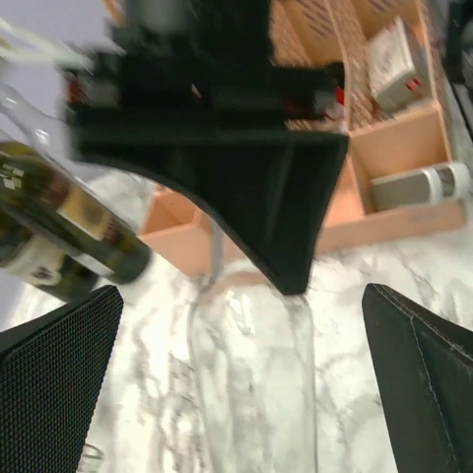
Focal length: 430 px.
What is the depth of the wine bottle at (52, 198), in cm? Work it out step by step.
Physical size ≈ 7.7 cm
Edges: (31, 228), (70, 175)
Size in pixels = √((70 - 31)² + (228 - 175)²) = 66 px
Depth = focal length × physical size / size in pixels = 430 × 7.7 / 66 = 50.2 cm
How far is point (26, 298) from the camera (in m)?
0.72
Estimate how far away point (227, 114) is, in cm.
14.5
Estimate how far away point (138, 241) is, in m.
0.58
